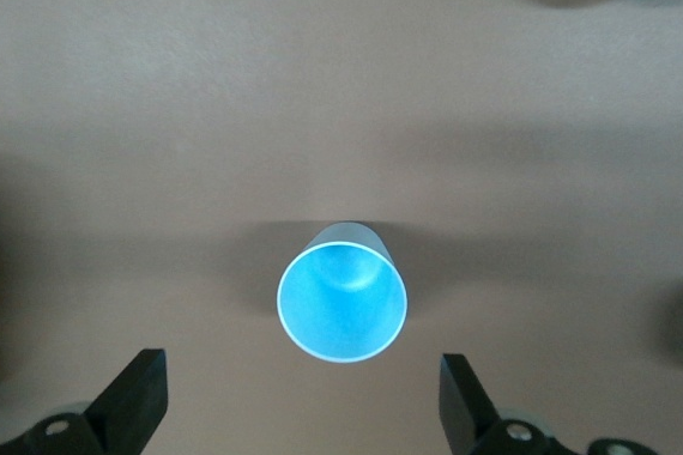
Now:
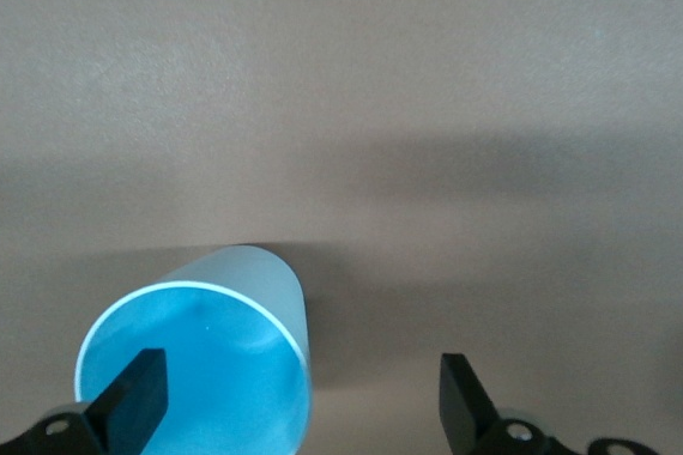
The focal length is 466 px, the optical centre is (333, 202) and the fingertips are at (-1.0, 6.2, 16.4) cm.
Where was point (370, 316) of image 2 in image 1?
[436, 265]
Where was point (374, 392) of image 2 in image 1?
[438, 314]
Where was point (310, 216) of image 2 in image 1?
[394, 196]
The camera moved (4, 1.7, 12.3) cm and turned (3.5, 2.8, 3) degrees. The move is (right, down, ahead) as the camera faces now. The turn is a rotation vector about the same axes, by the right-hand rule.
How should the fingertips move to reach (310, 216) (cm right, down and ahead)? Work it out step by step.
In image 1: (394, 196)
Lens distortion: small
With the camera's turn undone = (394, 196) rotated by (-3.5, -2.8, -3) degrees = (371, 222)
Parallax in x = 371 − 310 = 61 px
Pixels from centre = 371 − 333 = 38 px
Depth = (focal length × move right − pixels from centre × move ahead) / parallax = (466 × 4 − 38 × 12.3) / 61 = (1864 − 467.4) / 61 = 1396.6 / 61 = 22.9 cm
Right of the camera = (x − centre x) × depth / focal length = (310 − 333) × 22.9 / 466 = -1.1 cm
Down from the camera = (y − centre y) × depth / focal length = (216 − 202) × 22.9 / 466 = 0.7 cm
Offset = (right, down, depth) − fingertips = (-1.1, 0.7, 22.9) − (-1.0, 6.2, 16.4) = (-0.1, -5.5, 6.5) cm
Would the fingertips close on that exact spot? no
